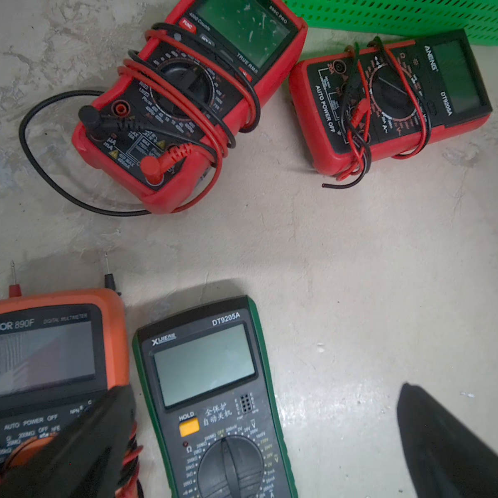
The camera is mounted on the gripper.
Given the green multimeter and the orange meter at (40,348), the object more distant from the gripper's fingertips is the orange meter.
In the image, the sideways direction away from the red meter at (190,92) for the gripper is right.
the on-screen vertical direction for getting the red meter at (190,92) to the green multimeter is down
